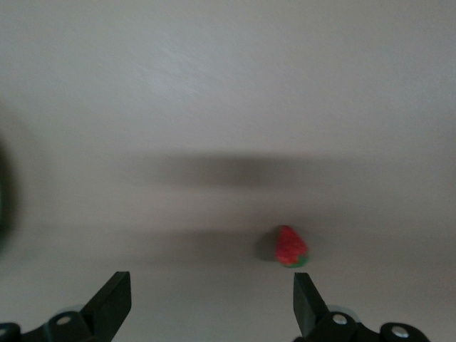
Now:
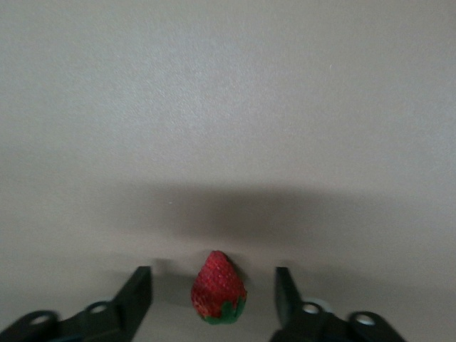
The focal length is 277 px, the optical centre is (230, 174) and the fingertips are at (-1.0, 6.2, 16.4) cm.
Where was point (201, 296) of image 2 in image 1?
[283, 253]
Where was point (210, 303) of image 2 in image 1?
[290, 256]
